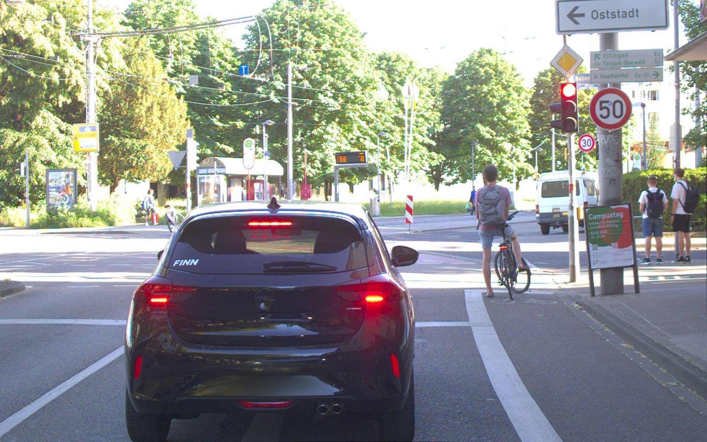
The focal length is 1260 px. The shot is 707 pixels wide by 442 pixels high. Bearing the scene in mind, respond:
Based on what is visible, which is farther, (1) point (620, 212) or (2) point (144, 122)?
(2) point (144, 122)

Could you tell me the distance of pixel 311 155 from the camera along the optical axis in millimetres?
75949

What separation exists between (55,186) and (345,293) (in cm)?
5555

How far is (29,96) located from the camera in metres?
59.0

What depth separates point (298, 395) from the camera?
6.89 metres

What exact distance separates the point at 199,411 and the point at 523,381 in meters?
3.91

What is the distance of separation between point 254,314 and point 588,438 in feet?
7.80

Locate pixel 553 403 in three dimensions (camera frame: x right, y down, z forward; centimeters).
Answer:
(146, 133, 908)

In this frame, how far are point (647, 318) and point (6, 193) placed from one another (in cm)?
5096

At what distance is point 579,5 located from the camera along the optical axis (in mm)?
17441

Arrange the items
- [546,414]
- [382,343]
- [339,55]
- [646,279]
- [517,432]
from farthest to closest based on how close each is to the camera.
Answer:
[339,55]
[646,279]
[546,414]
[517,432]
[382,343]

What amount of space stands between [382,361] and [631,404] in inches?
113

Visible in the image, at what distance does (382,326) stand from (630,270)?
1715 cm

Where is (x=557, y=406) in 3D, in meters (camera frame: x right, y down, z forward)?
(1.45, 1.32, 8.86)

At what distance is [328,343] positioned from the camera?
6.97 m

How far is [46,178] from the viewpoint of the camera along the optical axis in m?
59.3

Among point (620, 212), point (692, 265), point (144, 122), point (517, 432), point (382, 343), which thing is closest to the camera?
point (382, 343)

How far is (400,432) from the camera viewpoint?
23.7 ft

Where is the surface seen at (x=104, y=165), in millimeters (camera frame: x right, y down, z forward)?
(-10901, -2230, 55815)

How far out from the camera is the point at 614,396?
9.39m

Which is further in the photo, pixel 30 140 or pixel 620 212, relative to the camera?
pixel 30 140

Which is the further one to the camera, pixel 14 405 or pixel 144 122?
pixel 144 122

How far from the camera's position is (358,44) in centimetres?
7606
